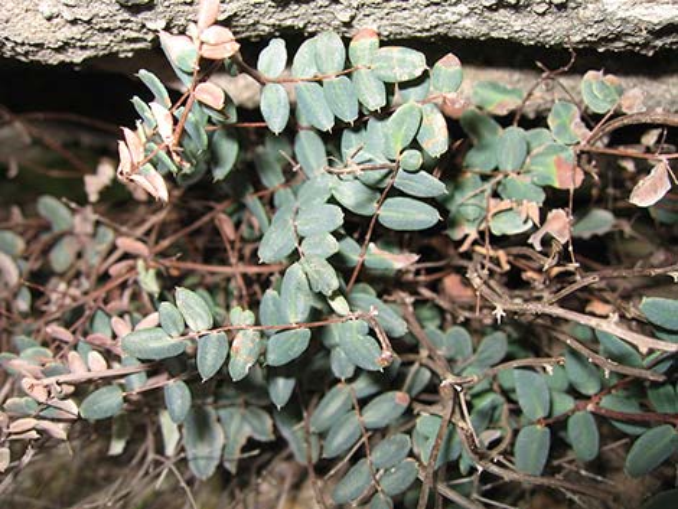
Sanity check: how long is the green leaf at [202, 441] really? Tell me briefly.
I'd guess 19 mm.
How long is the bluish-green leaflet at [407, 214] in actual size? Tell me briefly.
Roughly 15 mm.
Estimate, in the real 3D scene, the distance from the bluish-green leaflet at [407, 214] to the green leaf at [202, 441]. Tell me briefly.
That's roughly 85 mm.
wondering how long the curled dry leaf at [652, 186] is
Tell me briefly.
12 mm.
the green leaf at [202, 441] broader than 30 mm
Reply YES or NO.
NO
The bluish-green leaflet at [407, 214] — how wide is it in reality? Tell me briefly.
About 8 mm across.
